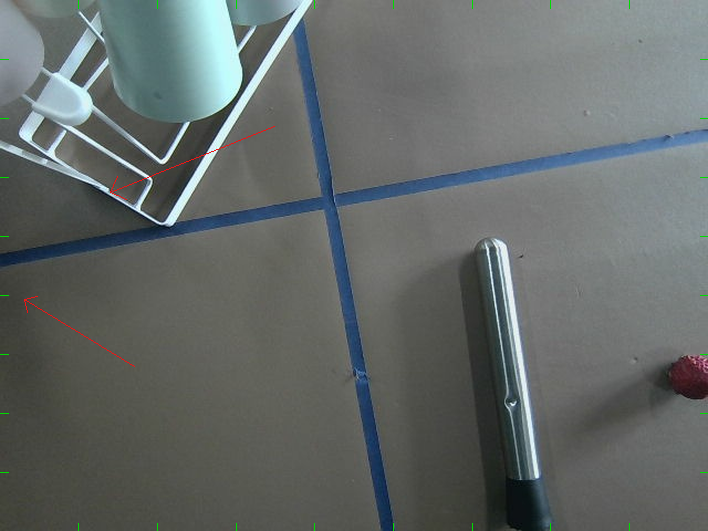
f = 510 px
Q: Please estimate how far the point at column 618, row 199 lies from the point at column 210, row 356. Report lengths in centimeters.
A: 33.0 cm.
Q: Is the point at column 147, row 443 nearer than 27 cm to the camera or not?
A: No.
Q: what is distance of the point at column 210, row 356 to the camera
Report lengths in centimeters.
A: 38.5 cm.
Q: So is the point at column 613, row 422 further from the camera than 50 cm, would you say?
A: No.
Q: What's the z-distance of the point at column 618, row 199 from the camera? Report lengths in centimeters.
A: 39.0 cm.
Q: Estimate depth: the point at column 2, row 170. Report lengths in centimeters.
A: 39.0 cm.
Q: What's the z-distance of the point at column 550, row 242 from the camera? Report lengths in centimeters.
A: 38.9 cm.
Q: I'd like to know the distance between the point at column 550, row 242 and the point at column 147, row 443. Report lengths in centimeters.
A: 33.7 cm.
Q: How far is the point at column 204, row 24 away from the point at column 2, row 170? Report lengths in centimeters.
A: 23.5 cm.
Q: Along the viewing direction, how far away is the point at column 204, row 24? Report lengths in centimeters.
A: 26.2 cm.
